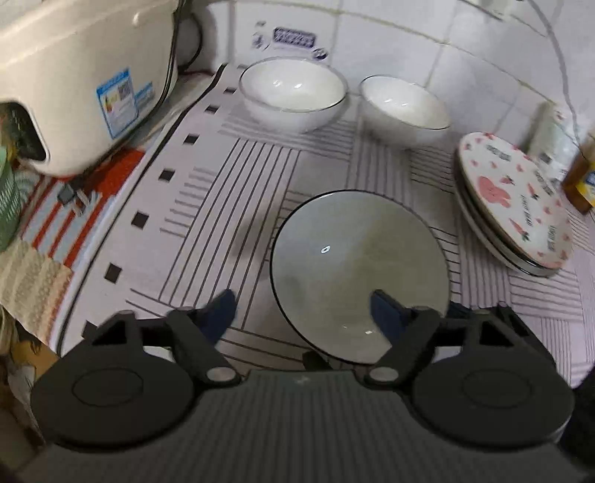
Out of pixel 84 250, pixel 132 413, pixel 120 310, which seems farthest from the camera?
pixel 84 250

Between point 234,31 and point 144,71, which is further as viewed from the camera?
point 234,31

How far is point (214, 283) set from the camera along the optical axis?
0.680ft

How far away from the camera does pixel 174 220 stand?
232 mm

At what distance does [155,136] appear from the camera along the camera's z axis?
0.290 metres

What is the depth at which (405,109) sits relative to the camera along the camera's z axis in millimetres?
326

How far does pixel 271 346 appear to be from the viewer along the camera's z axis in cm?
18.7

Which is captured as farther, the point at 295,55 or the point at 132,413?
the point at 295,55

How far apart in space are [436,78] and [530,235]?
0.258m

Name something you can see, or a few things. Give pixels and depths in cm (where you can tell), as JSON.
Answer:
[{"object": "large white bowl", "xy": [359, 260]}, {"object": "cream rice cooker", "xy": [86, 81], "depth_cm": 16.6}, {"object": "striped mat", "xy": [231, 193], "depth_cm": 25.4}]

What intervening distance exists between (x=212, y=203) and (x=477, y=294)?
0.266 metres

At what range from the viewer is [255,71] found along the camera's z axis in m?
0.284

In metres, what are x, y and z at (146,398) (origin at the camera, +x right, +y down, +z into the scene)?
(-0.034, 0.037, 0.047)

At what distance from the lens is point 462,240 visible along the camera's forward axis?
0.257 m

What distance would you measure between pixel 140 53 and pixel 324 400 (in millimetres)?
321

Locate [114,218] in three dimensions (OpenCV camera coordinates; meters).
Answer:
(-0.179, -0.013, 0.225)

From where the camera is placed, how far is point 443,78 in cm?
32.9

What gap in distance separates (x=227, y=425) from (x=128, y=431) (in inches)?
0.83
